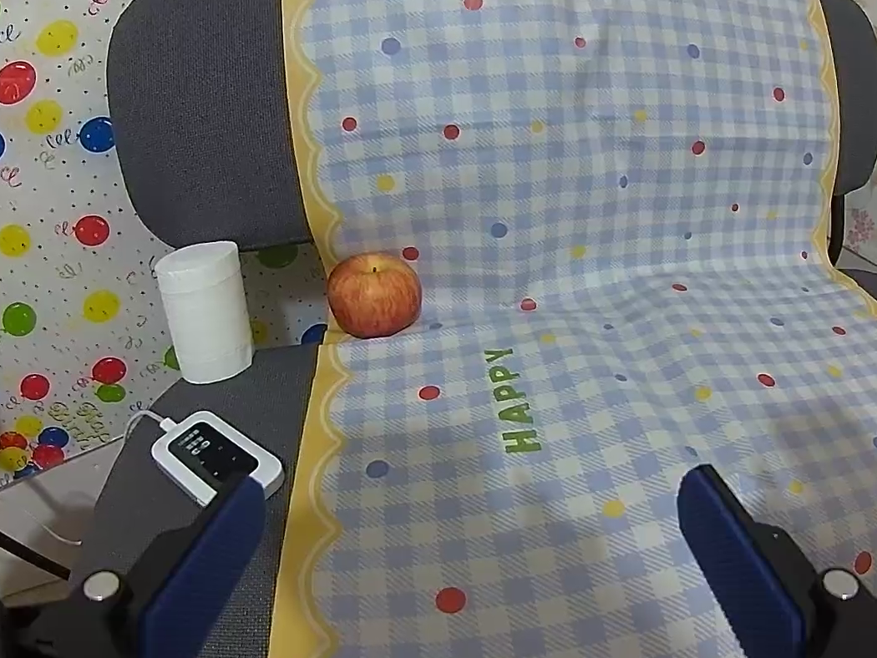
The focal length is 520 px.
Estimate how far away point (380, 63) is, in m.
0.368
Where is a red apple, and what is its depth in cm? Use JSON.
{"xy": [372, 291], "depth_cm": 41.8}
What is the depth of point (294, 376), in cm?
40.8
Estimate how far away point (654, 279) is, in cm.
49.6
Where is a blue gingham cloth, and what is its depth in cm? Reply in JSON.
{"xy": [566, 129], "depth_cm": 40.9}
